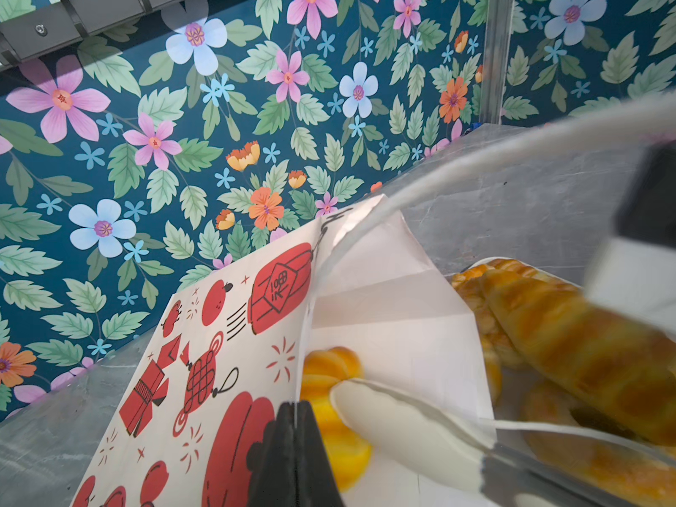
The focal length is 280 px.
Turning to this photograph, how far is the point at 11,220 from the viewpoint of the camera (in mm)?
327

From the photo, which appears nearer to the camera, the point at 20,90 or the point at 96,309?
the point at 20,90

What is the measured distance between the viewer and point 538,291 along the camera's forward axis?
269 millimetres

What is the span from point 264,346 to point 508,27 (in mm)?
805

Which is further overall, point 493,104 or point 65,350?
point 493,104

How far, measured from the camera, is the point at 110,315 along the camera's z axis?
1.445 feet

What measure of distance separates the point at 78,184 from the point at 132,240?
103mm

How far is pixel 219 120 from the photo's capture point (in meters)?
0.434

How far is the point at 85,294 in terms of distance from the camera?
40.9 cm

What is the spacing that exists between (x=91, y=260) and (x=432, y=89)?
0.723 m

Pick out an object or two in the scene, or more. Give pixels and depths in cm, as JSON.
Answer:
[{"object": "croissant", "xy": [588, 351], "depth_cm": 23.0}]

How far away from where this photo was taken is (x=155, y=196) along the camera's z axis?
16.48 inches

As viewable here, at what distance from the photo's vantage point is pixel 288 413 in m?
0.084

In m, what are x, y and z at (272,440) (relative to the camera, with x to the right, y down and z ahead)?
(-0.018, 0.046, 0.073)

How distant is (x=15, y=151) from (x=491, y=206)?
688 mm

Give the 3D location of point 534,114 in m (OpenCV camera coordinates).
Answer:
(0.430, -0.289, 0.707)

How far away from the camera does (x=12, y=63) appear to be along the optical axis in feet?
0.825

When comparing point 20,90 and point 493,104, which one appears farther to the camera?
point 493,104
